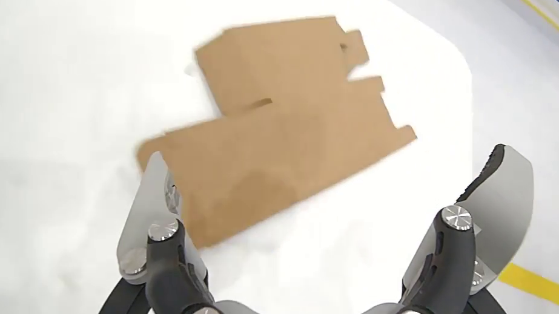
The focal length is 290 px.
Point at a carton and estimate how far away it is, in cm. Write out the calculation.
Pixel: (279, 123)
Opposite edges: (215, 37), (304, 199)
Apparent size = sqrt((304 - 215)**2 + (199 - 37)**2) = 185 px
Real size ~ 15.4 cm
Distance = focal length * real size / apparent size = 290 * 15.4 / 185 = 24.1 cm
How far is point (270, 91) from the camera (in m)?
0.247
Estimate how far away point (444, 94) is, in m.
0.345
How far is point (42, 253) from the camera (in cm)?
15.8
